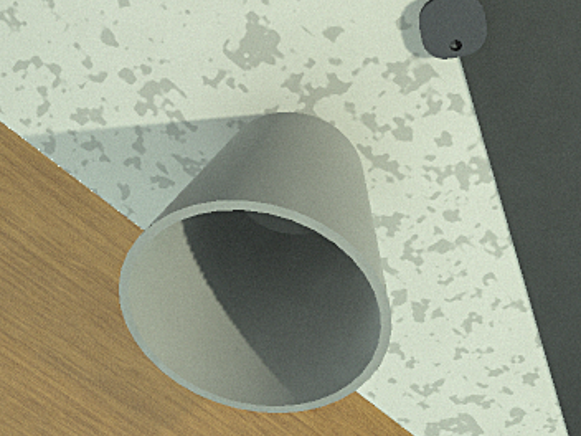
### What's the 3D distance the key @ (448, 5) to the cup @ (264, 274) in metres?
Around 0.117 m.

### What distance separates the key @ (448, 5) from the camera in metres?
Around 0.207 m.

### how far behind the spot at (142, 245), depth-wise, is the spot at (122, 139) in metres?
Around 0.075 m.

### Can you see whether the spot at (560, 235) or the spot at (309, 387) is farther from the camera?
The spot at (560, 235).

